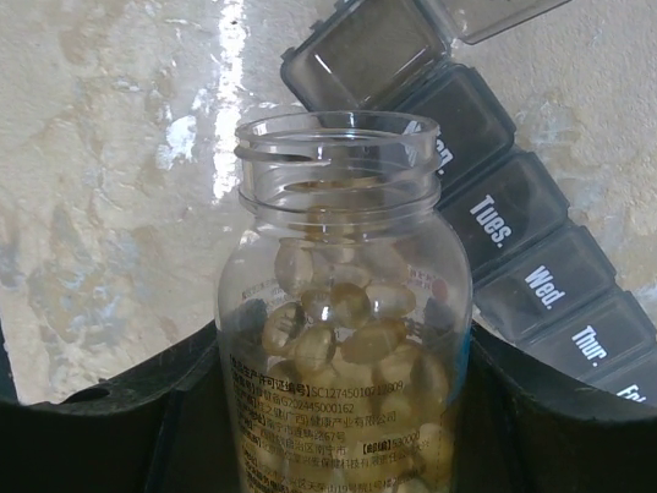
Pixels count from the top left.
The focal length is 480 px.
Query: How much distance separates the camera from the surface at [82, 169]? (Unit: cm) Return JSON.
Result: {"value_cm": 16.3}
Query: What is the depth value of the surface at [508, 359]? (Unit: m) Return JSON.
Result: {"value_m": 0.093}
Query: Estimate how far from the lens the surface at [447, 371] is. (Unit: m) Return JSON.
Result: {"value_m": 0.089}
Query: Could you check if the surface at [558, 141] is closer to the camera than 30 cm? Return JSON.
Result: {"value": true}
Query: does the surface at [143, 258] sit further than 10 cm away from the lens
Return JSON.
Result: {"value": true}
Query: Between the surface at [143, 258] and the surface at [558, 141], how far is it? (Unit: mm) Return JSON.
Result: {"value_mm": 146}
